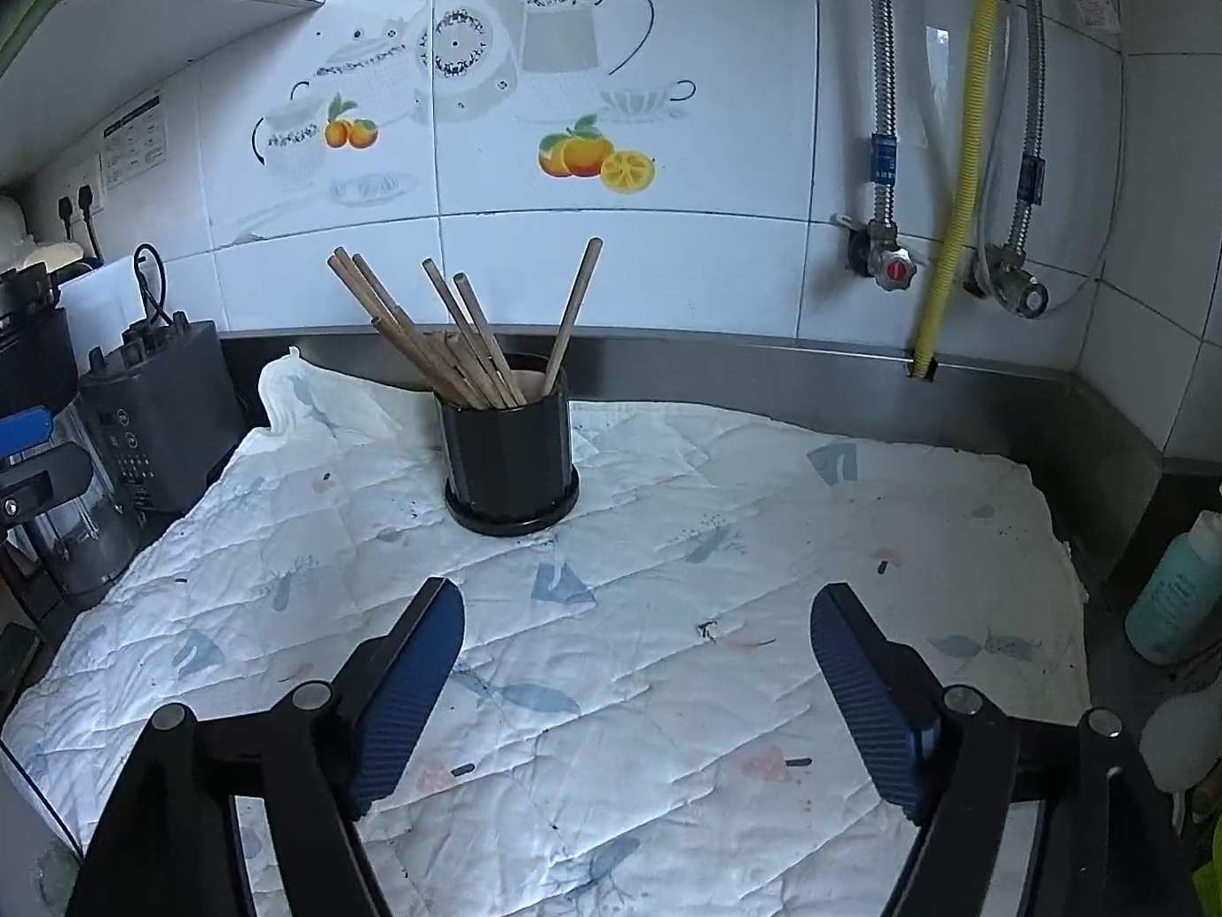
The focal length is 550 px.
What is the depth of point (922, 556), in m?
0.381
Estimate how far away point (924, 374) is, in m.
0.455
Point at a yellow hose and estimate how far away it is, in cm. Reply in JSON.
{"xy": [973, 69], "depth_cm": 28.1}
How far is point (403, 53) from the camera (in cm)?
37.5
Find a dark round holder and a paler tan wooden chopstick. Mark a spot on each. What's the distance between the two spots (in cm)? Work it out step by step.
Dark round holder: at (515, 482), depth ≈ 40.1 cm
Paler tan wooden chopstick: at (509, 378), depth ≈ 36.8 cm
Gap in the image plane ≈ 7.4 cm
Depth gap = 40.1 - 36.8 = 3.3 cm
Straight-line distance = √(gap in the image plane² + depth gap²) = √(7.4² + 3.3²) = 8.1 cm
